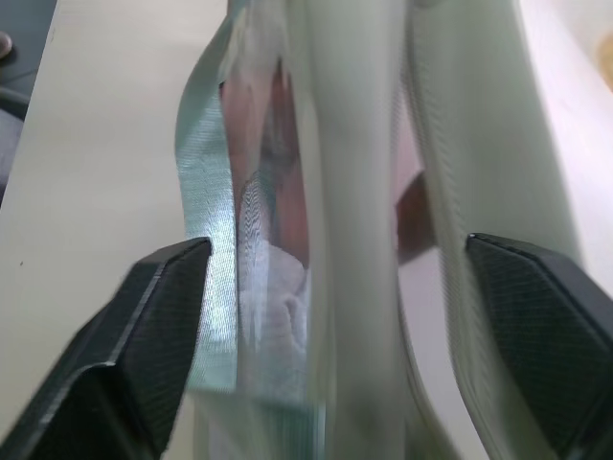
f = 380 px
<question>Say the depth of the point at [369, 286]. I need it in meters. No need to be exact. Just the number.</question>
<answer>0.08</answer>
<question>please estimate depth for the point at [224, 143]
I need it in meters. No need to be exact. Just the number.</question>
<answer>0.16</answer>
<question>Depth of the pouch @ [355, 230] from the viewer in meters? No need to be exact. Just the number.</question>
<answer>0.08</answer>
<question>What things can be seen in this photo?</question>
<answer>Two black gripper fingers, a pale green pouch-like item with shiny clear plastic, a cream surface, and dark items in the corner.</answer>
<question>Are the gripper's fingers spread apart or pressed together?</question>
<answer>The fingers are spread apart.</answer>
<question>Please tell me the depth of the point at [503, 243] as seen from the camera. I need it in meters. No need to be exact. Just the number.</question>
<answer>0.08</answer>
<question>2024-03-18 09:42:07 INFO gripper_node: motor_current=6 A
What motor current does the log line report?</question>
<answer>The log line reports a motor current of 6 A.</answer>
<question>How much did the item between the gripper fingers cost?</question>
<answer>Can't tell from the photo.</answer>
